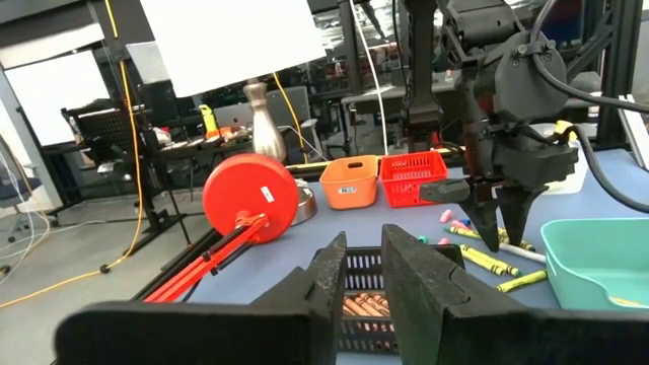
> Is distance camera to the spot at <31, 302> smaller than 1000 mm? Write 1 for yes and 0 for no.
0
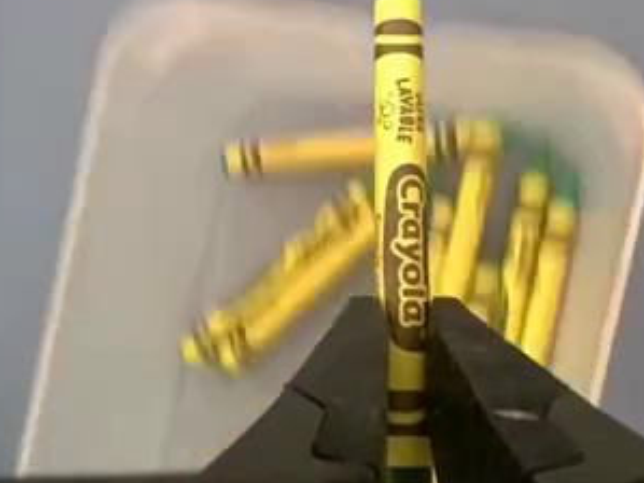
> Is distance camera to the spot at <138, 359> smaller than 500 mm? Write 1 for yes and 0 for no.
1
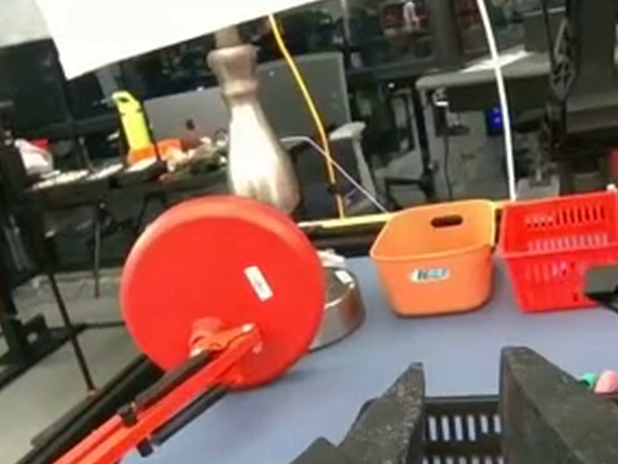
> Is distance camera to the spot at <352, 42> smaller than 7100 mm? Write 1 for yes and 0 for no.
1
